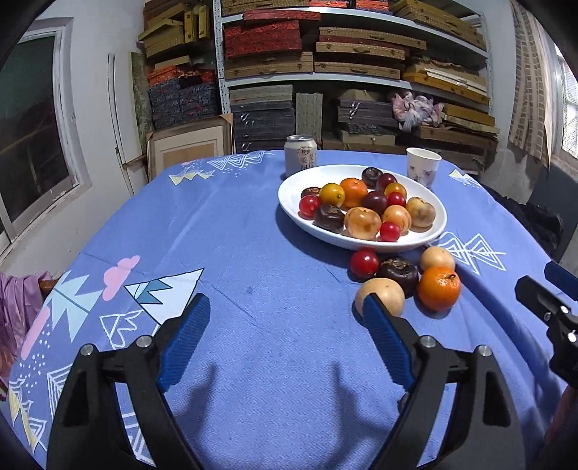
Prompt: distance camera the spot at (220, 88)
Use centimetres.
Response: It's 110.7 cm away.

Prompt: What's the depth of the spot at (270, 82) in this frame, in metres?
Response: The camera is 1.115 m from the spot at (270, 82).

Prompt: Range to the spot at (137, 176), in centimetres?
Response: That's 125.8 cm.

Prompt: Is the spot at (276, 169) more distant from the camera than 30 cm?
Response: yes

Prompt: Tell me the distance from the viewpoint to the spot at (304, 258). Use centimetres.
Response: That's 25.3 cm.

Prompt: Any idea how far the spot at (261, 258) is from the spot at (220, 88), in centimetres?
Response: 132.8 cm or so.

